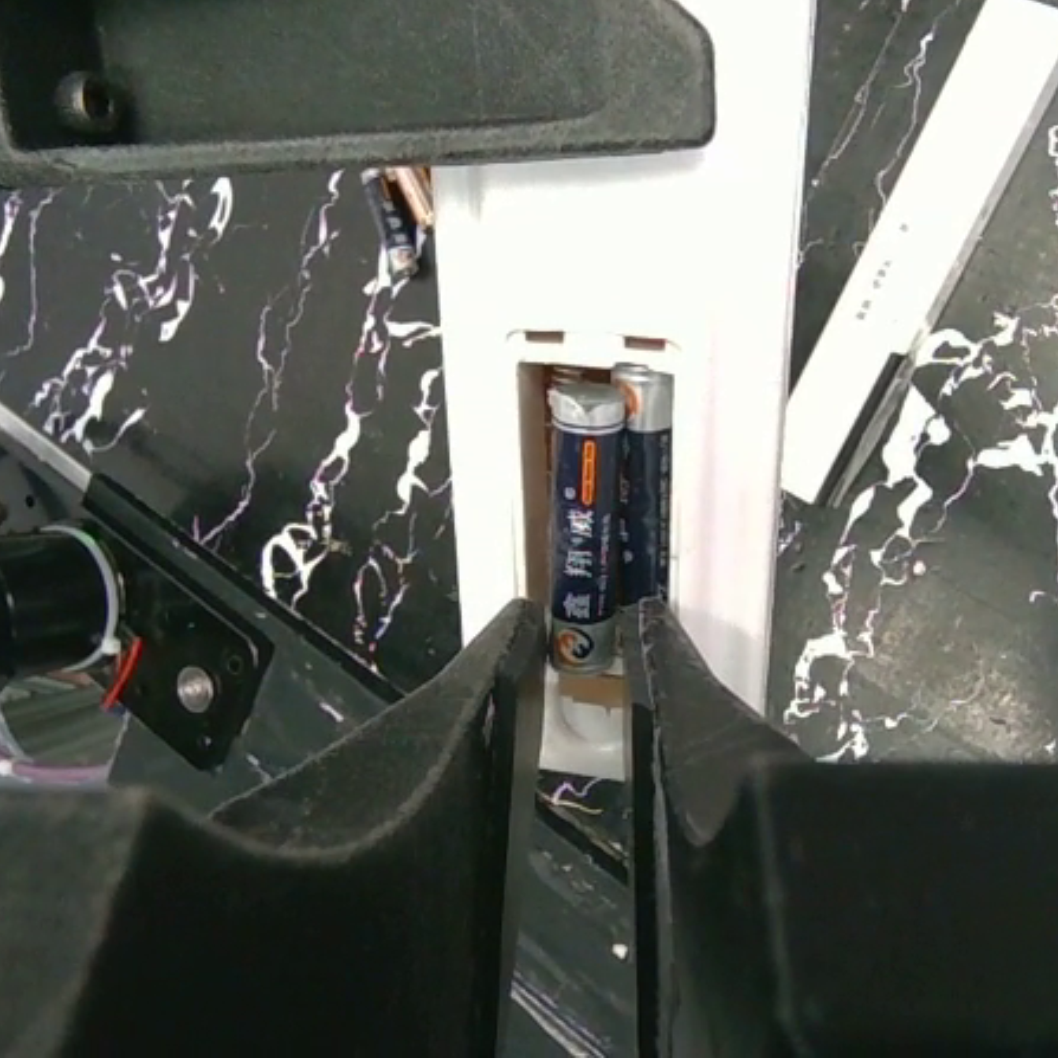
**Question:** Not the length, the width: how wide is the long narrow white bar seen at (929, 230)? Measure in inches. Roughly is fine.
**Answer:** 1 in.

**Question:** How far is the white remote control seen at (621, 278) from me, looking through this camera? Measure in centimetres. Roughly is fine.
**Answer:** 13 cm.

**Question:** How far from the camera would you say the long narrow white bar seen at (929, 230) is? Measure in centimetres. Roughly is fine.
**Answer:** 29 cm.

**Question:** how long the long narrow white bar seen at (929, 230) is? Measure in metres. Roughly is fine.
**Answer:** 0.15 m.

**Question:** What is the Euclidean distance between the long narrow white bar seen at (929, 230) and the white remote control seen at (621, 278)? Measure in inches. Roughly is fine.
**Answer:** 7 in.

